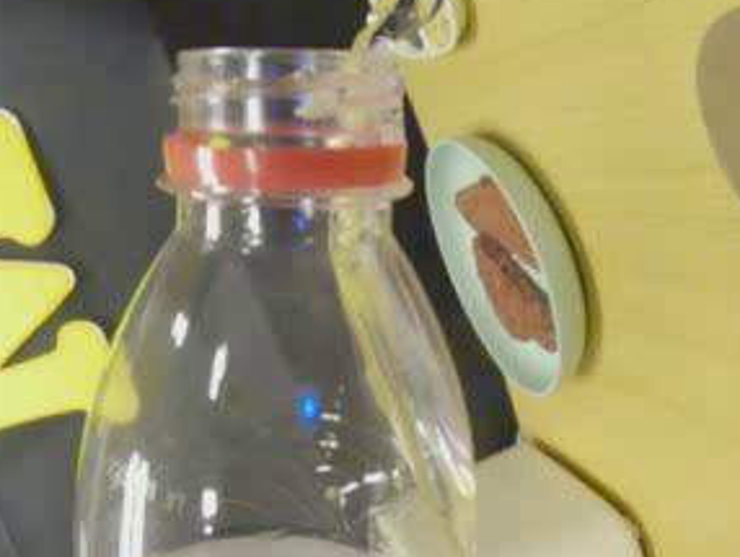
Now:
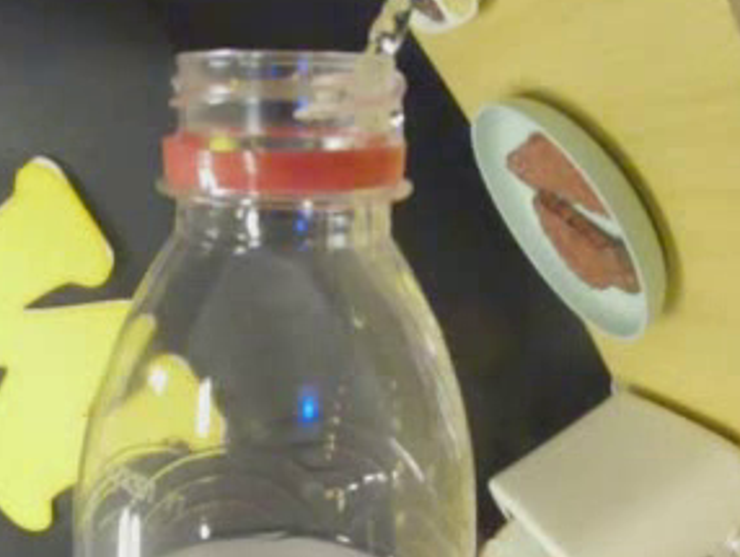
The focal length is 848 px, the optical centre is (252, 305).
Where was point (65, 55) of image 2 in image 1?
[49, 13]
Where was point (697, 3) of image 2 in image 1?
[664, 78]
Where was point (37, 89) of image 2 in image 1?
[14, 41]
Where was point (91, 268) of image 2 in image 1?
[31, 226]
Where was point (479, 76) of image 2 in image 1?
[445, 110]
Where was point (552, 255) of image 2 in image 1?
[482, 299]
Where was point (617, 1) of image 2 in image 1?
[589, 59]
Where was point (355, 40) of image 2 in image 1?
[346, 45]
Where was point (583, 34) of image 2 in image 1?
[549, 88]
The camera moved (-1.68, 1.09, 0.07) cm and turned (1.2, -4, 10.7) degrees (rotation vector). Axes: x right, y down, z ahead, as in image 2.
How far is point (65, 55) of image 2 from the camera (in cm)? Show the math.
Same point in image 1: (49, 13)
Lens distortion: too large to triangulate
Estimated depth ≈ 80.6 cm
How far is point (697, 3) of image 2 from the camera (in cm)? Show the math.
Same point in image 1: (664, 78)
Lens distortion: too large to triangulate
Estimated depth ≈ 29.6 cm
